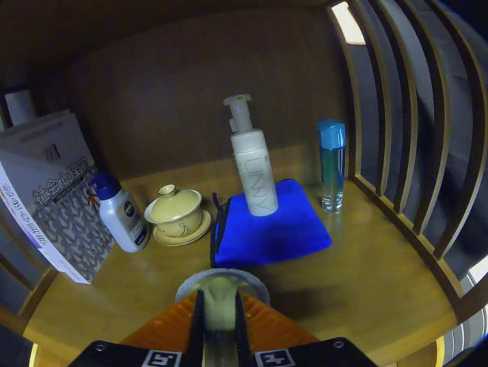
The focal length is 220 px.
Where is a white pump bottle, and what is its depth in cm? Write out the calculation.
Position in the image: (253, 176)
Edge pixels: (234, 159), (267, 151)
Span in the image = √((267 − 234)² + (159 − 151)²) = 34 px
True span ≈ 4.3 cm
Depth = focal length × true span ÷ span in the image = 220 × 4.3 ÷ 34 = 27.8 cm
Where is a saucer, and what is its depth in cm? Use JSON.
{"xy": [185, 239], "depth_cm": 29.6}
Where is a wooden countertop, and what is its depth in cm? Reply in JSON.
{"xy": [374, 286], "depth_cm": 17.0}
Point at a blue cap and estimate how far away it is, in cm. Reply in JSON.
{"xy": [105, 186], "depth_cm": 26.5}
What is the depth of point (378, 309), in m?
0.14
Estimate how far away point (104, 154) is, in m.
0.36
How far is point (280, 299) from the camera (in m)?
0.20
